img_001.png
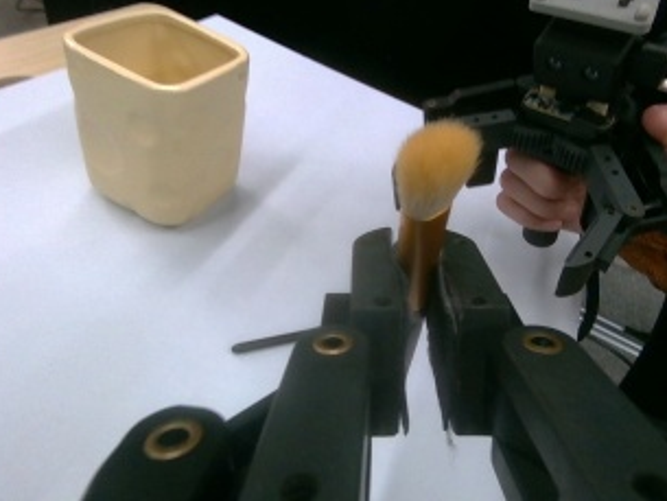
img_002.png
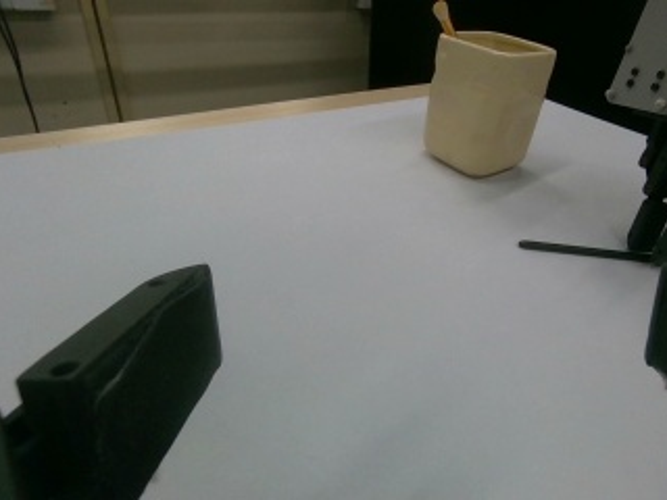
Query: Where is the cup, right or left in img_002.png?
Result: right
